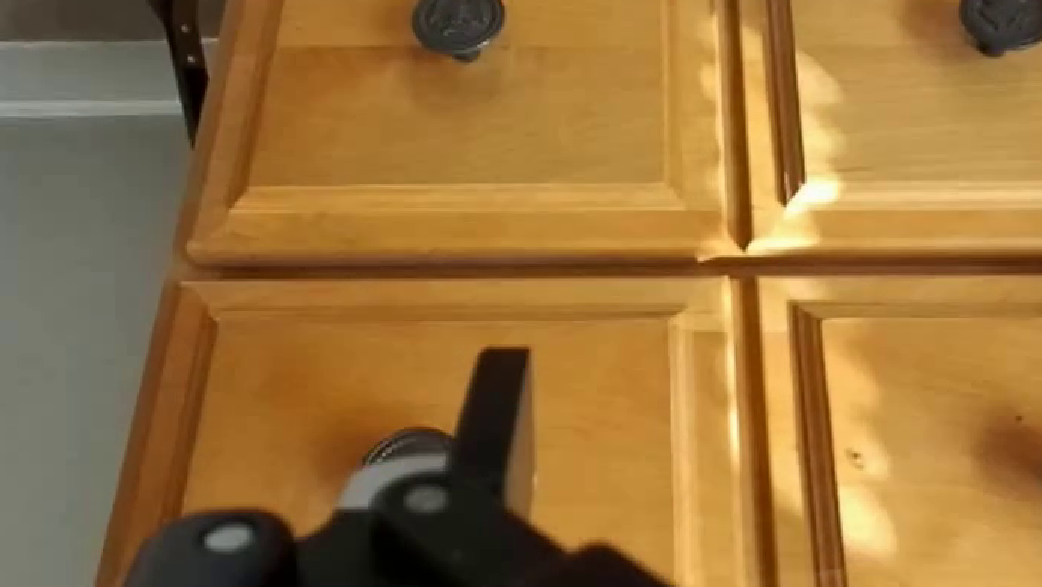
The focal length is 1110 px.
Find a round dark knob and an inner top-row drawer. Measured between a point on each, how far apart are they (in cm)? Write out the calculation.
Round dark knob: pixel (457, 14), depth ≈ 36.5 cm
Inner top-row drawer: pixel (531, 89), depth ≈ 37.4 cm
Gap in the image plane ≈ 3.3 cm
Depth gap = 37.4 - 36.5 = 0.9 cm
Straight-line distance = √(gap in the image plane² + depth gap²) = √(3.3² + 0.9²) = 3.4 cm
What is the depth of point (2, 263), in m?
1.012
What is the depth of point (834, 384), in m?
0.322
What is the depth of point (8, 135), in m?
1.080
